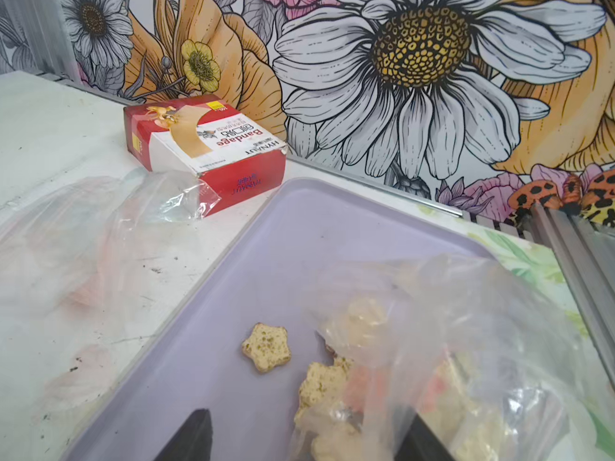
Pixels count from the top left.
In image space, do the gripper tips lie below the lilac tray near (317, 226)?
yes
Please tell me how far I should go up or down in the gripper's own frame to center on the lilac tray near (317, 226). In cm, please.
3.2 down
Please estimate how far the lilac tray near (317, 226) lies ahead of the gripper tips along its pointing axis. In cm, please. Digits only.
21.7
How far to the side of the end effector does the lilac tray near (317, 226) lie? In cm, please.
1.1 to the right
